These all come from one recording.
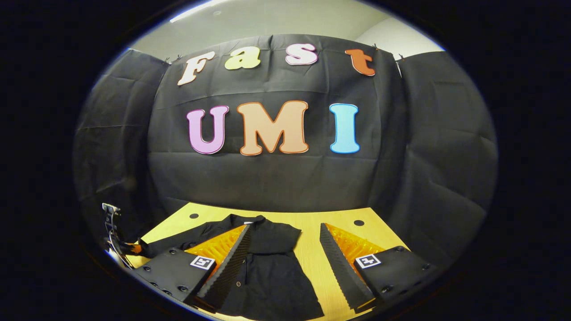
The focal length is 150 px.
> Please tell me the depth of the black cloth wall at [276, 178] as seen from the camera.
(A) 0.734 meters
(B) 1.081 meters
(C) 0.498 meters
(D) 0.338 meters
A
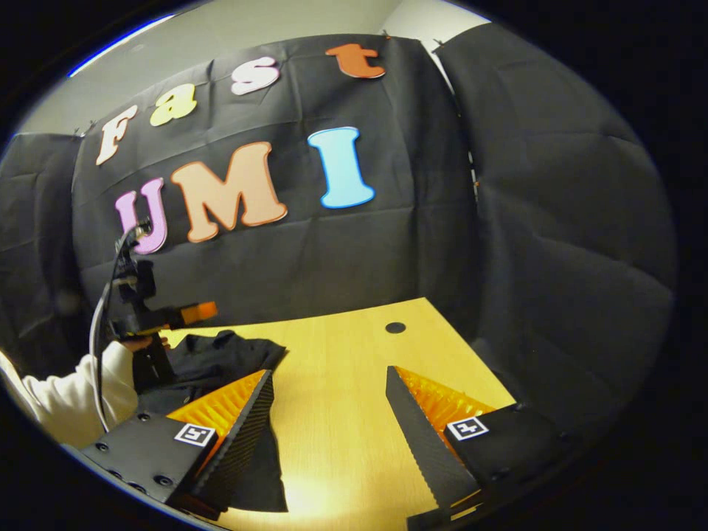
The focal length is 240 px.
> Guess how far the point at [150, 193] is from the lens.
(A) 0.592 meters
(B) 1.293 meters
A
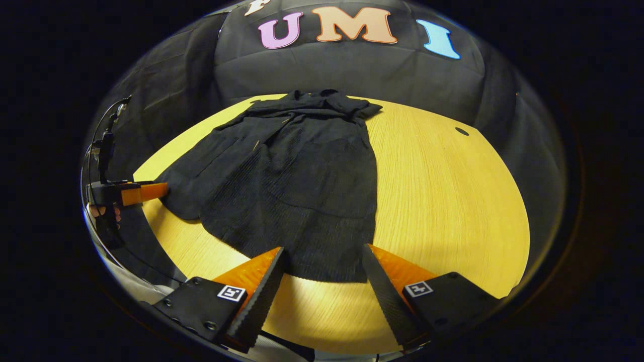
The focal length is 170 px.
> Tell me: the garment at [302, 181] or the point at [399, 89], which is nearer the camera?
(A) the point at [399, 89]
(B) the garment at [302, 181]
B
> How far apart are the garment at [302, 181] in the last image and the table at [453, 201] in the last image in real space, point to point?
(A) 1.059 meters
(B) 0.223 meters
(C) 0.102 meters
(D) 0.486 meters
B
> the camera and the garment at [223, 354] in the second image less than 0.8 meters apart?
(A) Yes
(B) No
A
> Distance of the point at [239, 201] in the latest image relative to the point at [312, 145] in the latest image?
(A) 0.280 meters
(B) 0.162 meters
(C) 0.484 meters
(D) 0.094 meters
B
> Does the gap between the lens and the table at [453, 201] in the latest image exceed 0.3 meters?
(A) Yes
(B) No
B
